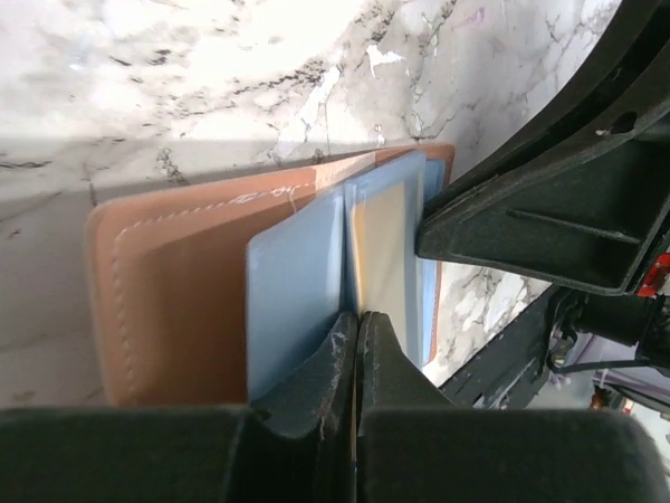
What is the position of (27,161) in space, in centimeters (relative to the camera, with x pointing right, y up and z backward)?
(-5.6, 1.6, -9.5)

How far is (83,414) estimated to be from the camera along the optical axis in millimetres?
35

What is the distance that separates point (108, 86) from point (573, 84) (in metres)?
0.155

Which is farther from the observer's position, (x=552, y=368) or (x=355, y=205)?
(x=552, y=368)

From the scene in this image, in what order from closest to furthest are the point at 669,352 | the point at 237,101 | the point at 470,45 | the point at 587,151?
the point at 237,101 → the point at 587,151 → the point at 470,45 → the point at 669,352

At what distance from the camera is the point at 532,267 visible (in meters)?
0.176

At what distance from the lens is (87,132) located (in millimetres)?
101

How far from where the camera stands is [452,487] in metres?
0.030

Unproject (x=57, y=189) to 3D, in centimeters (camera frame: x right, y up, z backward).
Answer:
(-5.3, 1.2, -10.0)

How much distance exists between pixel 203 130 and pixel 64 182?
0.032 metres

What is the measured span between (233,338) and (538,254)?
116mm

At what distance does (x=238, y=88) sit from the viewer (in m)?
0.123

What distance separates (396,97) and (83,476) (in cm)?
15.7

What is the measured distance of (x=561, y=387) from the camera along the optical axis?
510 mm

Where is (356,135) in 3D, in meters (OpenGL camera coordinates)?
(0.008, 0.038, -0.160)

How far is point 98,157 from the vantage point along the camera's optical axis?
0.341 feet

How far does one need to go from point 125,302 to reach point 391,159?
0.338 feet

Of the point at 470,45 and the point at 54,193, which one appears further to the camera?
the point at 470,45

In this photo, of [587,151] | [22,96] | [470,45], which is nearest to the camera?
[22,96]

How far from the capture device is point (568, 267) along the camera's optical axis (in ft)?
0.582

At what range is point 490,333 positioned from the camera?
0.316 metres

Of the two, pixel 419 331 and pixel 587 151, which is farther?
pixel 419 331

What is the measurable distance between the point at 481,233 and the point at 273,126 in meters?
0.085
